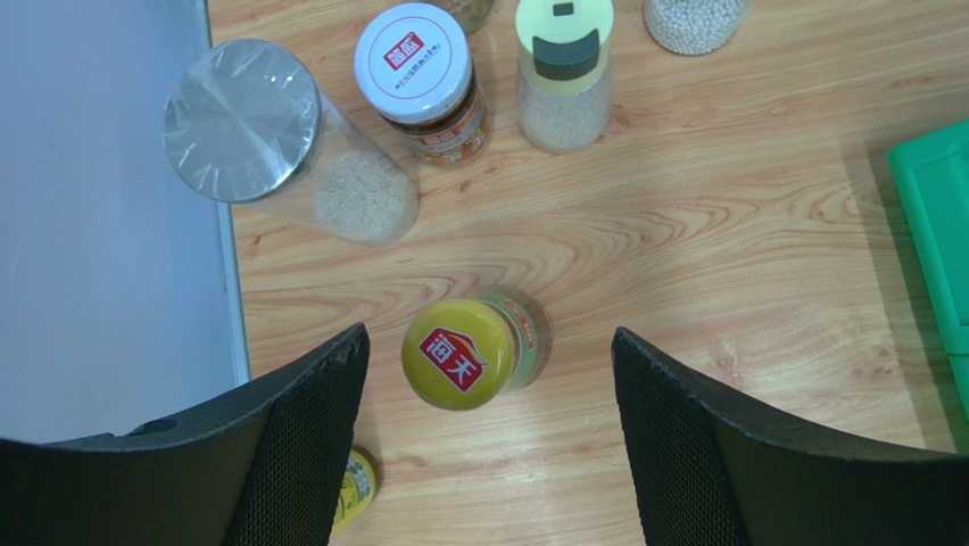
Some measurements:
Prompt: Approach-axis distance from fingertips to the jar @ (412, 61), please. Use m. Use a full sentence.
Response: The jar @ (412, 61) lies ahead of the gripper tips, along the gripper axis, by 0.165 m.

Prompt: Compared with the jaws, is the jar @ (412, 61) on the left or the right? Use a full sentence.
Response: Compared with the jaws, the jar @ (412, 61) is off to the left.

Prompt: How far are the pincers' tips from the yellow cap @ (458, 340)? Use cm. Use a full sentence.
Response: The yellow cap @ (458, 340) is located 1.2 cm from the end effector's fingertips.

